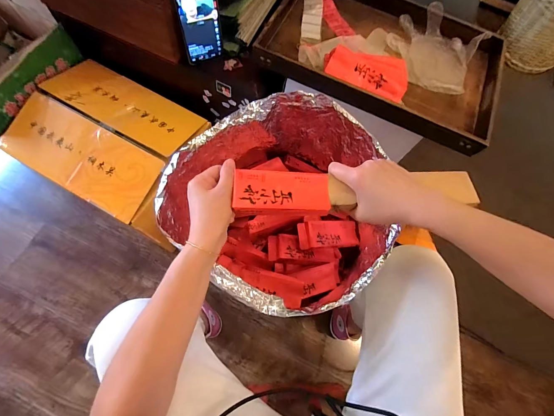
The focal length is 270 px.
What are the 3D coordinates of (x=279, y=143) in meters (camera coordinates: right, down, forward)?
(0.003, -0.140, 0.591)

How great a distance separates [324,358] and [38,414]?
74.9 centimetres

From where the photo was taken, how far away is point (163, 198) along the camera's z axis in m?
0.393

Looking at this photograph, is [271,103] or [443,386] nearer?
[443,386]

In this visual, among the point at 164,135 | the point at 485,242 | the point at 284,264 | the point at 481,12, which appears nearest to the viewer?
the point at 485,242

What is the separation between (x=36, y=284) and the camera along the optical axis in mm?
747

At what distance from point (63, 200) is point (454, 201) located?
1.047 m

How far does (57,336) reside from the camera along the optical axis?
722 mm

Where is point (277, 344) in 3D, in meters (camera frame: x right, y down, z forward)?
(-0.001, 0.397, 0.785)

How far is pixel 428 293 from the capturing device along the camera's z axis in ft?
1.280

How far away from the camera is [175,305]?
29.6cm

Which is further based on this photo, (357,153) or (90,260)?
(90,260)

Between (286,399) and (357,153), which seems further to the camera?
(286,399)

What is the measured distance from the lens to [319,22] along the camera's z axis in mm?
595

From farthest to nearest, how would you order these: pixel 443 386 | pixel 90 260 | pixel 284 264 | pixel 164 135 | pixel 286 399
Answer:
pixel 90 260 > pixel 286 399 > pixel 164 135 > pixel 284 264 > pixel 443 386

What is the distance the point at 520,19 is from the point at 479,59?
3.837 feet

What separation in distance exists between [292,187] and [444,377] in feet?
1.117

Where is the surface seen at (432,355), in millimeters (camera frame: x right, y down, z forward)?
(218, 208, 384)

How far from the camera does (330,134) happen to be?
21.25 inches

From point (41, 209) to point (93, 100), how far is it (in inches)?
18.26

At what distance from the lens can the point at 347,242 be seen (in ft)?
1.900

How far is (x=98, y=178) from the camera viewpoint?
0.563 m

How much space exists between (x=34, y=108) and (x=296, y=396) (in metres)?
0.965
